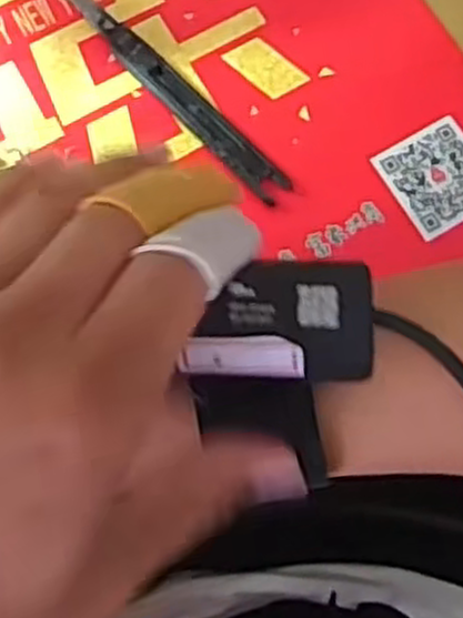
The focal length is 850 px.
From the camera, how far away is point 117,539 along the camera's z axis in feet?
0.684

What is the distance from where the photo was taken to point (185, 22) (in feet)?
1.473

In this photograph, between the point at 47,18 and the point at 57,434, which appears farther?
the point at 47,18

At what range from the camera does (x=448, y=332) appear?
0.258 meters

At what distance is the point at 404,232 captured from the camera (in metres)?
0.437

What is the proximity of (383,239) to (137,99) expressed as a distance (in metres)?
0.148

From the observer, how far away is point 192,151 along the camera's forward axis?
434 millimetres

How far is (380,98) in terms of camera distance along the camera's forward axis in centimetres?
44.8

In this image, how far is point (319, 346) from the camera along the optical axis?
0.771 ft

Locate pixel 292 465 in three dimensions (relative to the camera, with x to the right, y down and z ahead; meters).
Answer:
(0.017, 0.042, 0.249)

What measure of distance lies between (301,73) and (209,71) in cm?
5.0

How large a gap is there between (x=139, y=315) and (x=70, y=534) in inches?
1.92

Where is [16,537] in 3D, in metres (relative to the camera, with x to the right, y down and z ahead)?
(-0.045, 0.046, 0.185)

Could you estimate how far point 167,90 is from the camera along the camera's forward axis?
0.435m

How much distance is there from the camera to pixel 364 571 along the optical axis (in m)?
0.540

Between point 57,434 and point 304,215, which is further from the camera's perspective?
point 304,215

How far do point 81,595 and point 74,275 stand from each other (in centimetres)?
7.3

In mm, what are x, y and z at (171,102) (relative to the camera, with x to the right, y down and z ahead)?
(-31, -108, 434)

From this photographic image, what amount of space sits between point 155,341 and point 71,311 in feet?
0.073

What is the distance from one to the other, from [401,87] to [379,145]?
3.7 cm
